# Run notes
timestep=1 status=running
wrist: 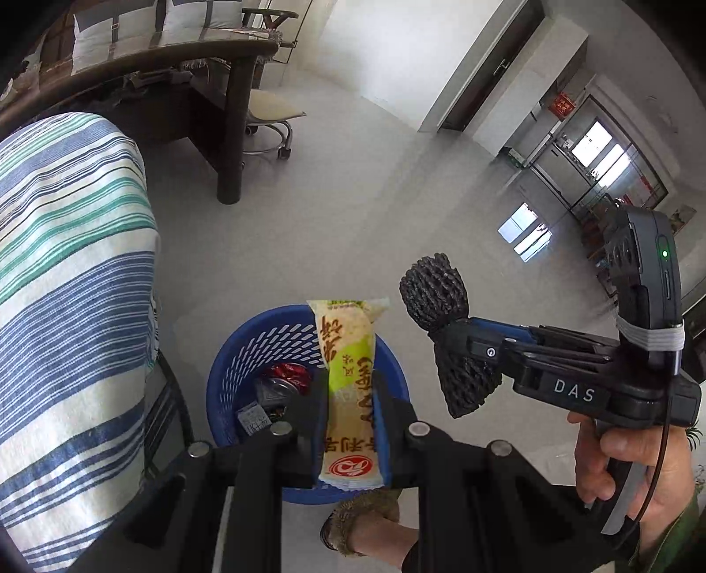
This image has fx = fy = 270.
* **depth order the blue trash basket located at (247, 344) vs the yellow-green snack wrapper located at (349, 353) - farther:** The blue trash basket
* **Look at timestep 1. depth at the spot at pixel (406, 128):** 166.3 cm
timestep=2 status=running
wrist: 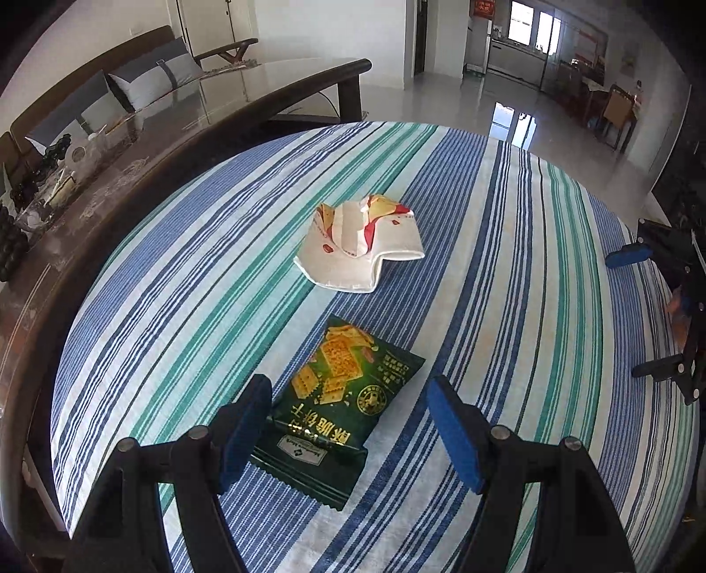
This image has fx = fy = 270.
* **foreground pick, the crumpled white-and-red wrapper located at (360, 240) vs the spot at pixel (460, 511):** The spot at pixel (460, 511)
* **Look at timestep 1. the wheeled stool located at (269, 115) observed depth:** 66.1 cm
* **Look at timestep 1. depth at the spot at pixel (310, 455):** 7.1 cm
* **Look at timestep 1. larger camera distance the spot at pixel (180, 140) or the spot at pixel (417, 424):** The spot at pixel (180, 140)
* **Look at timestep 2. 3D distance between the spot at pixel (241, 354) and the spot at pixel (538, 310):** 18.4 cm
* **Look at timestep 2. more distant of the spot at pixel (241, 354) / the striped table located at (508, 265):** The striped table located at (508, 265)
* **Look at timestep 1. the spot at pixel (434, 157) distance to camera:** 152.7 cm
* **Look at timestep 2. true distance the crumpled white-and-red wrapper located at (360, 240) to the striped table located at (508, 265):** 10.4 cm
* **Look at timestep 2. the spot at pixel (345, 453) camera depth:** 10.1 cm
